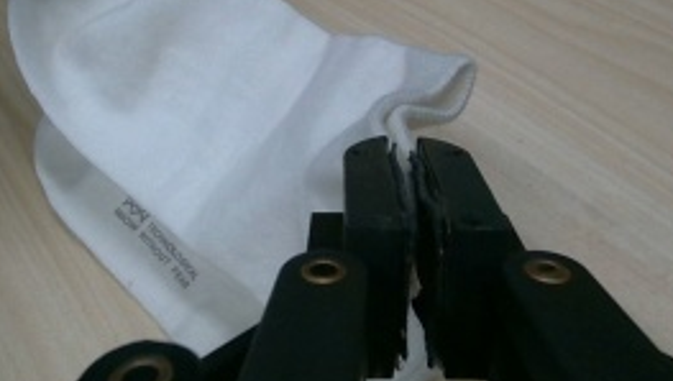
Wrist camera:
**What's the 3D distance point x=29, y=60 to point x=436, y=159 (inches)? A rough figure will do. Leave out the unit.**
6

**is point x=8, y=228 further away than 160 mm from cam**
Yes

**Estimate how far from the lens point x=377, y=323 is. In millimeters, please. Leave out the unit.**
79

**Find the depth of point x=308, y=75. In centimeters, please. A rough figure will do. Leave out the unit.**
17

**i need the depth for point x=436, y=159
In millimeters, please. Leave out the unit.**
96

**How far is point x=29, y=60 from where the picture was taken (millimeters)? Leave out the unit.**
182

